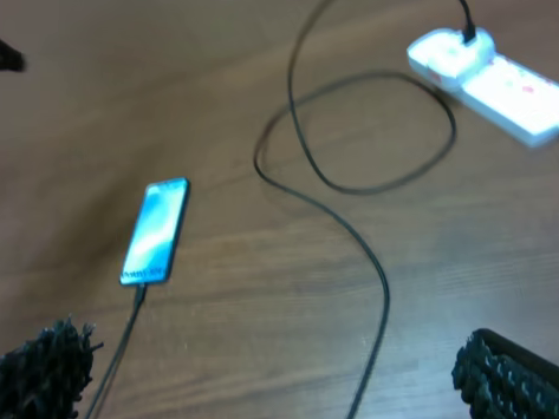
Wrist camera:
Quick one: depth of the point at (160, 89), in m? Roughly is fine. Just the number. 0.74
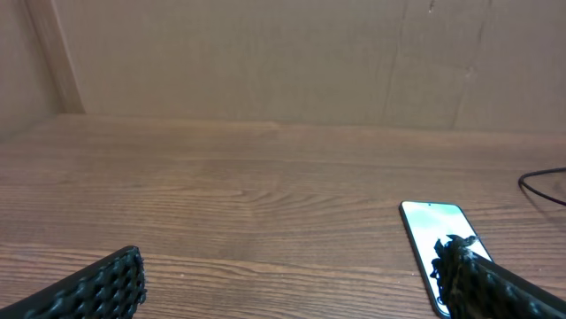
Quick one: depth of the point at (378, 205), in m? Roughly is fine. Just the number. 0.38
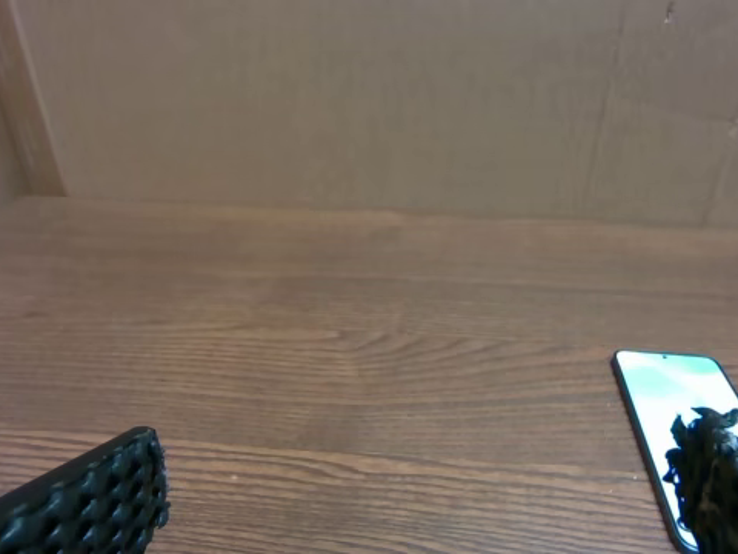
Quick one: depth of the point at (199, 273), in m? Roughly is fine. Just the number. 0.50
